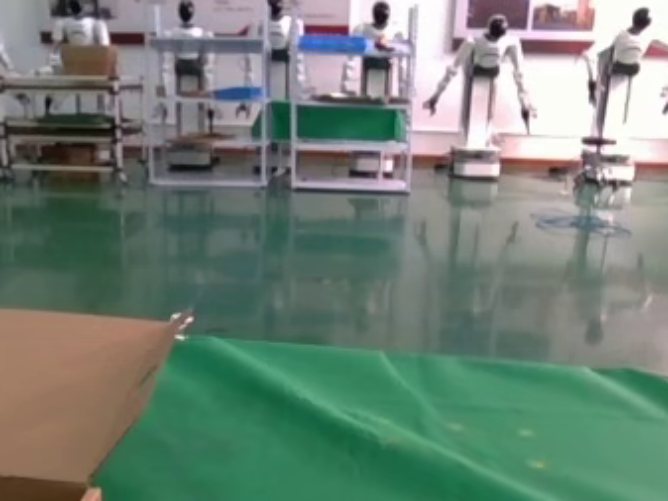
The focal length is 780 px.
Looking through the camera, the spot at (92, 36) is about 5.0 meters away.
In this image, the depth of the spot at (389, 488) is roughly 0.6 meters.
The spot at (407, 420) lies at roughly 0.7 meters from the camera.
